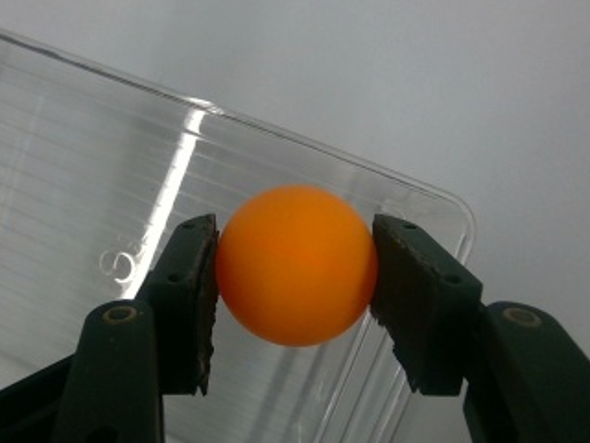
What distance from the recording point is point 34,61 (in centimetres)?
20.3

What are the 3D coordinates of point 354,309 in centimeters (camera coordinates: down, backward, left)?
(1.8, -8.3, -1.2)

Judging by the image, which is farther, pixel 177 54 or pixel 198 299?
pixel 177 54

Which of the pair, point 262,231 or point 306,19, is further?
point 306,19

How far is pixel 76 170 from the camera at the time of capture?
203 mm

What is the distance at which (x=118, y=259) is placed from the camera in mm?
204

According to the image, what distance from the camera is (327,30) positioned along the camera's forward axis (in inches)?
7.63

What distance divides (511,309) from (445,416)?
0.510ft

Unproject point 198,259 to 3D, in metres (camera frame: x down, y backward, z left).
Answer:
(0.007, -0.075, 0.018)

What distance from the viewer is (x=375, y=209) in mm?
196

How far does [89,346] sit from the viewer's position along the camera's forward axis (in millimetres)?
55

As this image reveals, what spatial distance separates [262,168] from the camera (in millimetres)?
198

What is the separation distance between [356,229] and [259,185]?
117mm

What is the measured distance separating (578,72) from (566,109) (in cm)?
1.7

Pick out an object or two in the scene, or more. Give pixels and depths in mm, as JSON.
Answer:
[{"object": "orange ball", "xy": [294, 264], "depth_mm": 78}]

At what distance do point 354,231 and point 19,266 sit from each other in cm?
20.6

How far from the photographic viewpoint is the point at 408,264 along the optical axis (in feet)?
0.250

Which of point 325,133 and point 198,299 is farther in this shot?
point 325,133
